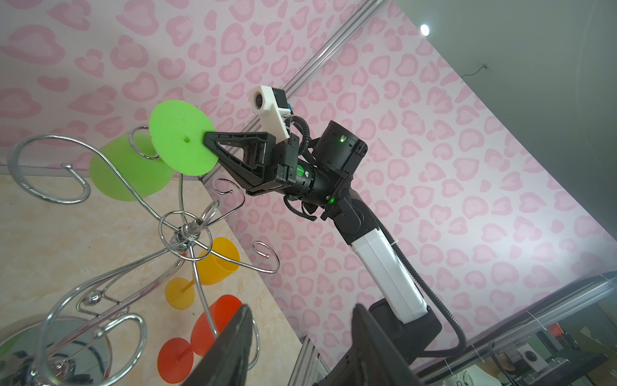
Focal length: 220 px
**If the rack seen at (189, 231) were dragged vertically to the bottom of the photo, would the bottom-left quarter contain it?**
Yes.

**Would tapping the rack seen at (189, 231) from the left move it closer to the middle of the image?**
Yes.

